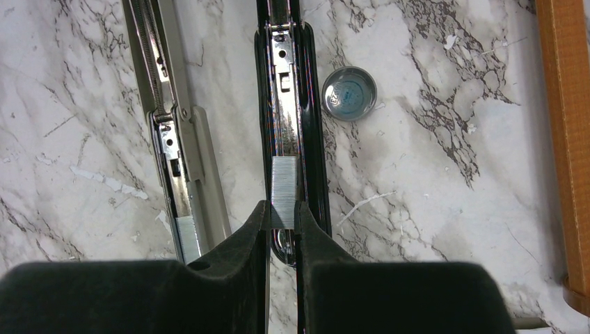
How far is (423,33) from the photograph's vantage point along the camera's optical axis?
186 mm

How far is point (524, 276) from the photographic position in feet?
0.650

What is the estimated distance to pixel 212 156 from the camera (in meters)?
0.203

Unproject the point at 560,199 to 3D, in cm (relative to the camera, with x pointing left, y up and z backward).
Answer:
(-15.2, -1.8, -17.2)

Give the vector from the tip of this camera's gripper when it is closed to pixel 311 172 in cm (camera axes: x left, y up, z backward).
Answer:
(-1.4, 1.7, -2.8)

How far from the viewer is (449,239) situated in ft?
0.654

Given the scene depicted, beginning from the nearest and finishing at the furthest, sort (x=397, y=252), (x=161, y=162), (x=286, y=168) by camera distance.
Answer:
(x=286, y=168) → (x=161, y=162) → (x=397, y=252)

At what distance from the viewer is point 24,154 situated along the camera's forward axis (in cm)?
21.8

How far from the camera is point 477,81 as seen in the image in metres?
0.186

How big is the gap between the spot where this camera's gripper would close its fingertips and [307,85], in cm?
7.2

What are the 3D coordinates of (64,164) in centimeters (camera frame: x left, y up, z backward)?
(16.8, 0.3, -21.6)

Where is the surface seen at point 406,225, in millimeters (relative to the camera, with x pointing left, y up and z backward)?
(-73, -38, -201)

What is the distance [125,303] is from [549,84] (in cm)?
21.4

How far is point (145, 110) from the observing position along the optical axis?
0.178 m

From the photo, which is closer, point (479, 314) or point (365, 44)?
point (479, 314)

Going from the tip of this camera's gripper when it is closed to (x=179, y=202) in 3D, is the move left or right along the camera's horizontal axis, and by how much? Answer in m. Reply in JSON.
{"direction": "left", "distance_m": 0.066}

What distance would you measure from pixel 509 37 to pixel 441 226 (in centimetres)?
12.4

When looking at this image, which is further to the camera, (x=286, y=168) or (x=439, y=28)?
(x=439, y=28)

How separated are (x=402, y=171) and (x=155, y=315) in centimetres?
18.7

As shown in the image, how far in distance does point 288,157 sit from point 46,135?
18.6 centimetres

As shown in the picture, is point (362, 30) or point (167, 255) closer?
point (362, 30)

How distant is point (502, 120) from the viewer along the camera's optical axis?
0.616ft

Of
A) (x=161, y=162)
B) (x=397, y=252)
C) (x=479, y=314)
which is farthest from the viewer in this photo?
(x=397, y=252)

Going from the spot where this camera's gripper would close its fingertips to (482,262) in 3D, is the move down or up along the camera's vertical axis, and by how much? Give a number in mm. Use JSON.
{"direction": "down", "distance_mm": 44}

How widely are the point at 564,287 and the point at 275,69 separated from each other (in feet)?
0.717

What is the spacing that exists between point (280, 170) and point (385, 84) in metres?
0.092

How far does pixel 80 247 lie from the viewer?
223mm
